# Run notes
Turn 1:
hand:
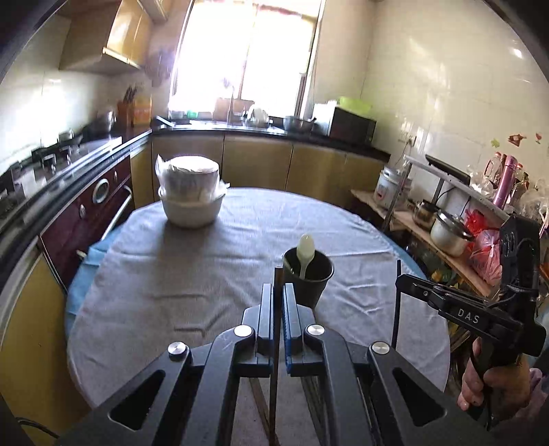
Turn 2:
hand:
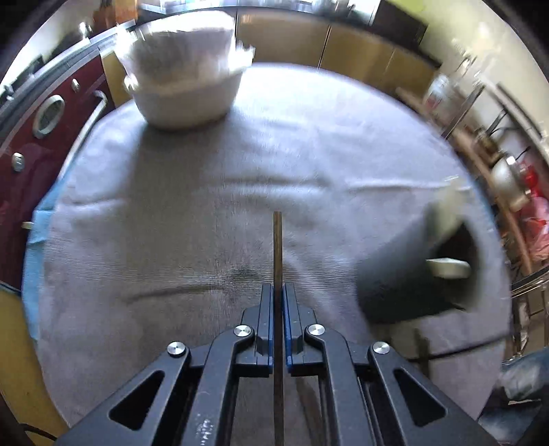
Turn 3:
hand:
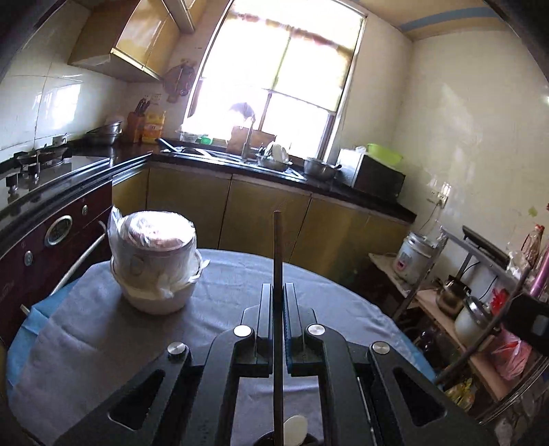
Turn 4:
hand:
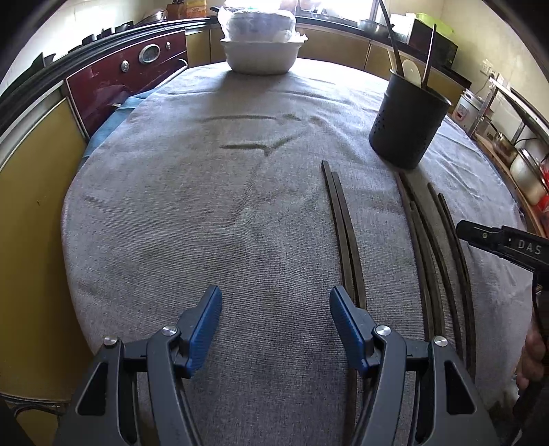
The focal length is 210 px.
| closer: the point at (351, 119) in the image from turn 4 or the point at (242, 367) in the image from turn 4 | The point at (242, 367) in the image from turn 4 |
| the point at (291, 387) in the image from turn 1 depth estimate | 0.238 m |
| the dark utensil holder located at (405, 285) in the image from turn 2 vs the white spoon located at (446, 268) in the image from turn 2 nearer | The white spoon |
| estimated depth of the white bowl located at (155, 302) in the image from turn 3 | 0.295 m |
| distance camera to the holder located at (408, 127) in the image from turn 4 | 0.168 m |
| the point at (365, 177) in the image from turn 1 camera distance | 1.504 m |
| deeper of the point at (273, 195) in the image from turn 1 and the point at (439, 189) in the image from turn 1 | The point at (439, 189) in the image from turn 1 |
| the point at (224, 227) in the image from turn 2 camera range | 0.198 m |
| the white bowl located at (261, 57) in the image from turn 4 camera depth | 0.304 m |
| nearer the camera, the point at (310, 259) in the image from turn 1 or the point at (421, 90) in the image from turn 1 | The point at (310, 259) in the image from turn 1 |
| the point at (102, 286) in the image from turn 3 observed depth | 0.328 m |
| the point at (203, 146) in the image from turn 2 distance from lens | 0.242 m |
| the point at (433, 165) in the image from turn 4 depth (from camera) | 0.229 m |
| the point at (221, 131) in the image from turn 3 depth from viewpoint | 1.429 m |
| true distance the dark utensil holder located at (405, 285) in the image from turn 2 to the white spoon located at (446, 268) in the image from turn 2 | 0.041 m |
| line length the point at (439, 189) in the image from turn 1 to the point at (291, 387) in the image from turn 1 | 1.398 m |
